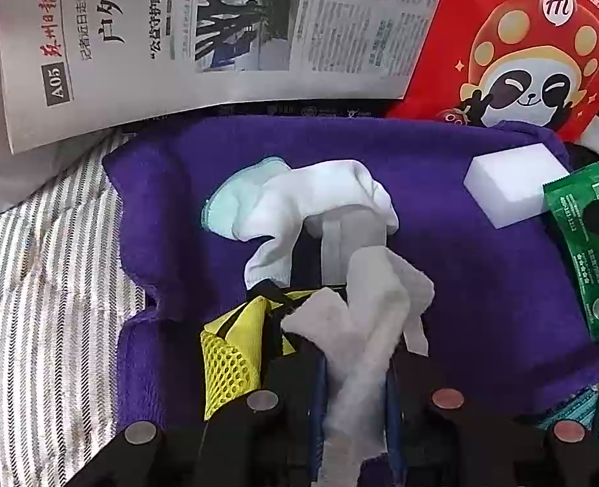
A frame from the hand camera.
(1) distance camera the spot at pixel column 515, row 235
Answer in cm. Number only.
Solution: 26.5
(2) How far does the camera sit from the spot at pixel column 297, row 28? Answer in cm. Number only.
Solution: 21.4
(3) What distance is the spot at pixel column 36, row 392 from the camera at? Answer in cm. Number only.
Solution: 16.3
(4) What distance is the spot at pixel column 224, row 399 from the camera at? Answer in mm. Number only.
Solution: 149
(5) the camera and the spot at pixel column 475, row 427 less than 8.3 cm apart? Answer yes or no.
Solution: yes
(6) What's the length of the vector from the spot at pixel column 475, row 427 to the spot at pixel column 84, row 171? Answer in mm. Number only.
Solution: 273
